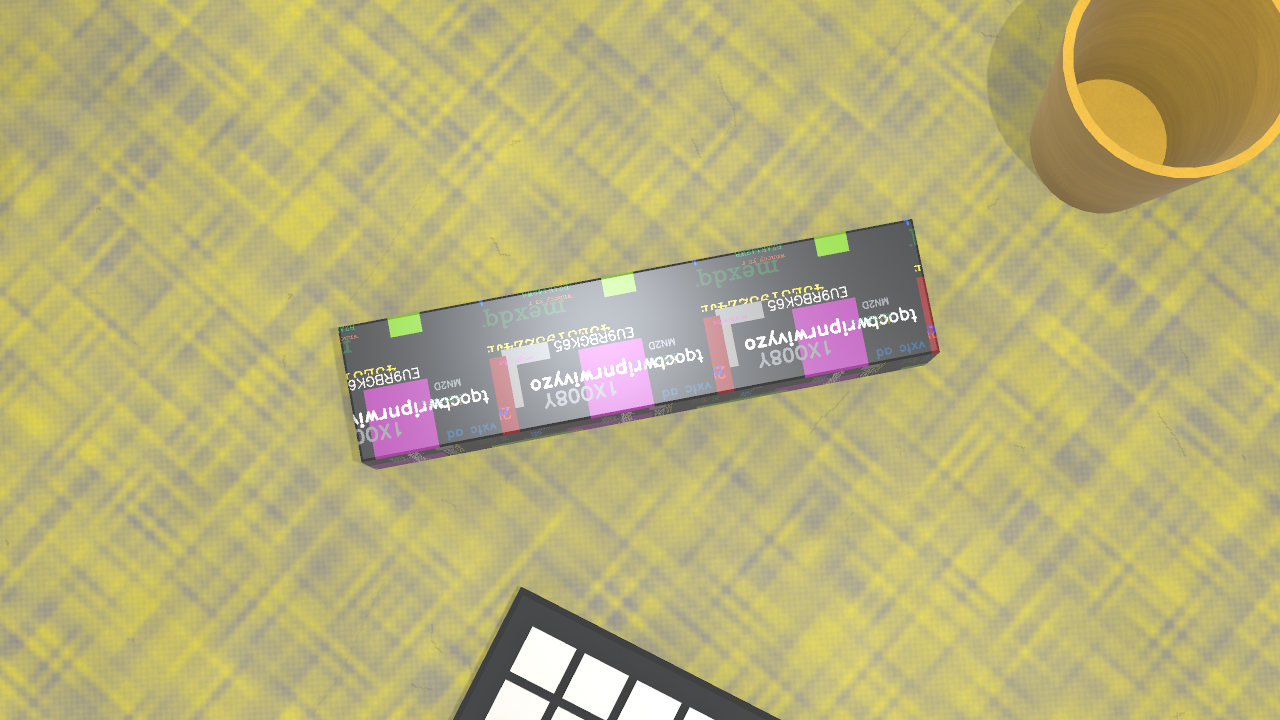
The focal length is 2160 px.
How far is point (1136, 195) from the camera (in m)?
0.671
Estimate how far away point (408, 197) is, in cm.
73.3
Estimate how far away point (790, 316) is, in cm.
68.9
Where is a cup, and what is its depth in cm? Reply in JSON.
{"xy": [1156, 98], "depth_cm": 72.7}
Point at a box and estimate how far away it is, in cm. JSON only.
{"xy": [638, 345], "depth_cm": 68.8}
